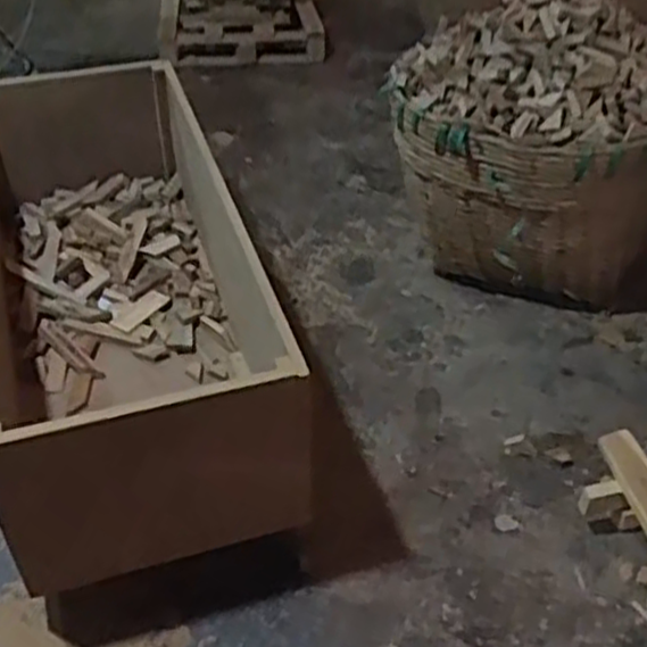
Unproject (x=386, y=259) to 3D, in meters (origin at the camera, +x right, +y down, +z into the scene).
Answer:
(0.161, -0.164, 2.199)

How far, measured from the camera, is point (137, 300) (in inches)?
77.11

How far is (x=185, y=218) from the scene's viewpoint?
215.8 centimetres

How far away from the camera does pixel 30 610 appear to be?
1.563 m

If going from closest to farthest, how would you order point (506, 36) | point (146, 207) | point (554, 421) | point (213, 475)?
point (213, 475)
point (506, 36)
point (554, 421)
point (146, 207)

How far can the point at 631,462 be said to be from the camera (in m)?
1.641

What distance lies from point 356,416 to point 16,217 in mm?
949

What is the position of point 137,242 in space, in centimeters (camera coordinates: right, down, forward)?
(-44.3, -19.2, 203.2)

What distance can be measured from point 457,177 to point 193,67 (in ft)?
4.485

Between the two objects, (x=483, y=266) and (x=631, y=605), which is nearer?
(x=631, y=605)

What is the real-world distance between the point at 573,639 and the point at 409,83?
112.7 centimetres

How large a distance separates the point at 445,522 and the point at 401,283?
0.664 m

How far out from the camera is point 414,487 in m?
1.765

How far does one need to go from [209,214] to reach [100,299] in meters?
0.353

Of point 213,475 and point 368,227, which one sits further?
point 368,227

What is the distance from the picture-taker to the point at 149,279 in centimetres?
198.7

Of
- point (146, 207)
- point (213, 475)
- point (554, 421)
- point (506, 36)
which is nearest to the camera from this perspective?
point (213, 475)

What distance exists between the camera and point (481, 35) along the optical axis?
1.638 metres

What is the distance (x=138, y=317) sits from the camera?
1935 mm

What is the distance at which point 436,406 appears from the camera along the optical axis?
1.946 metres

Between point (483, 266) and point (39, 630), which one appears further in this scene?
point (483, 266)

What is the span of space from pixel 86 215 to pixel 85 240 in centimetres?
7.1

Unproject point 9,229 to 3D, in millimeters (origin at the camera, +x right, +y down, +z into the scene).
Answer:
(-747, -224, 2039)
